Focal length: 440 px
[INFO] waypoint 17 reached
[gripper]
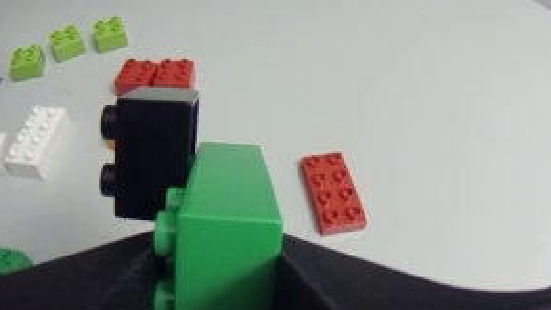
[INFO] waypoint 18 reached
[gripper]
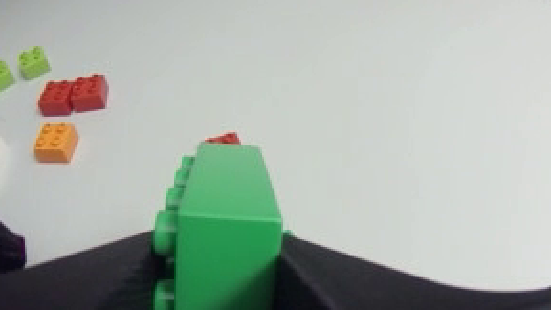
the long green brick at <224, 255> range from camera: 7.8 cm.
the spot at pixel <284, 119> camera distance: 38.1 cm.
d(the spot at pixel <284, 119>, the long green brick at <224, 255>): 30.8 cm.
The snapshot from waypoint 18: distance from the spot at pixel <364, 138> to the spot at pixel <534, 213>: 16.0 cm.
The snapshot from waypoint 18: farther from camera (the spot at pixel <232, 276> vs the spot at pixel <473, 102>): The spot at pixel <473, 102>.
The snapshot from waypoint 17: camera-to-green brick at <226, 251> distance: 7.8 cm.
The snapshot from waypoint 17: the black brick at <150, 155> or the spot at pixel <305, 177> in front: The black brick at <150, 155>.
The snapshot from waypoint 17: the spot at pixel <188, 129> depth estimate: 10.3 cm.
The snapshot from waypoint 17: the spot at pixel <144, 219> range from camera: 10.9 cm.
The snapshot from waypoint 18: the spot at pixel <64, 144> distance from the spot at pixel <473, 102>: 37.8 cm.
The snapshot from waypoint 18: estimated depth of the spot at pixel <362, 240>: 30.2 cm.
